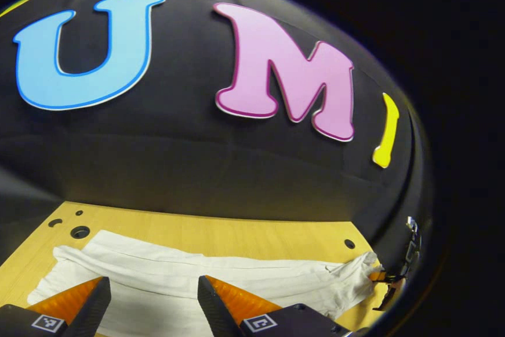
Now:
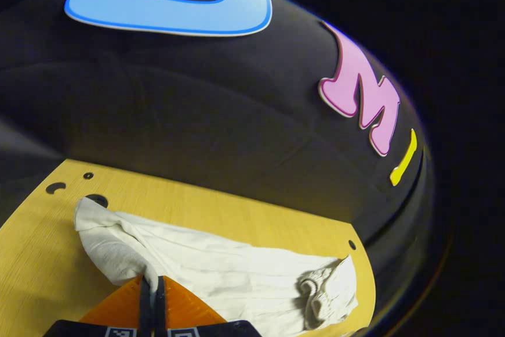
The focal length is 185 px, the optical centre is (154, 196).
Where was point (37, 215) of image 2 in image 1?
[39, 243]
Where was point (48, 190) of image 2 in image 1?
[50, 225]
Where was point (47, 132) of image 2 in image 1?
[45, 183]
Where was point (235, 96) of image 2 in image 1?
[151, 139]
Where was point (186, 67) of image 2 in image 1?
[109, 128]
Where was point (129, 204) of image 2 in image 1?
[105, 231]
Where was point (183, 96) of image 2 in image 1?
[116, 149]
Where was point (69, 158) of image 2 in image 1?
[67, 200]
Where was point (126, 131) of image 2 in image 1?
[93, 178]
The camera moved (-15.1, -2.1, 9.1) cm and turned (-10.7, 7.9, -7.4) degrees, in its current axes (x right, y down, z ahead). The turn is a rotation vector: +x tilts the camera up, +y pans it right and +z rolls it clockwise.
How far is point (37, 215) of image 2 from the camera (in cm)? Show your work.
Same point in image 1: (39, 243)
Lens distortion: too large to triangulate
Depth by eye ~ 30.0 cm
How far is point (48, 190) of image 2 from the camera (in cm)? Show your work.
Same point in image 1: (50, 225)
Lens distortion: too large to triangulate
Depth by eye ~ 35.6 cm
